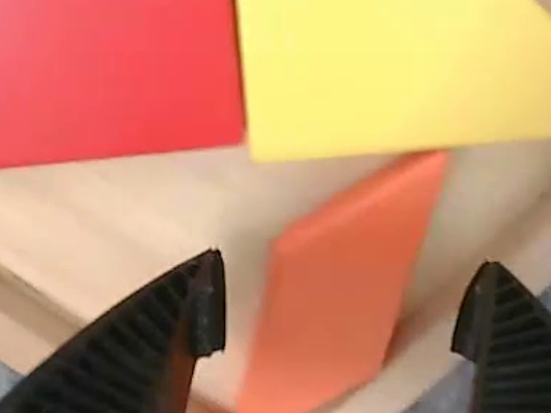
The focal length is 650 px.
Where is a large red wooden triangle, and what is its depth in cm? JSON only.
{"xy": [89, 23], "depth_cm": 10.3}
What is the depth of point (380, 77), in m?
0.108
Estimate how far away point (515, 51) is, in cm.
10.8
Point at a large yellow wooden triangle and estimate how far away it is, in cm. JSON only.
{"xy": [378, 10], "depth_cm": 10.4}
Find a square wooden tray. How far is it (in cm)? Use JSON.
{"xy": [45, 214], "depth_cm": 12.3}
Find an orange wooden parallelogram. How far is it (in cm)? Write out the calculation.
Location: (327, 329)
Edges: (267, 276), (398, 320)
Size in the image = √((398 − 267)² + (320 − 276)²) = 138 px
Real size ≈ 2.7 cm
Depth = focal length × real size ÷ size in the image = 650 × 2.7 ÷ 138 = 12.7 cm
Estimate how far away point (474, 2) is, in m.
0.104
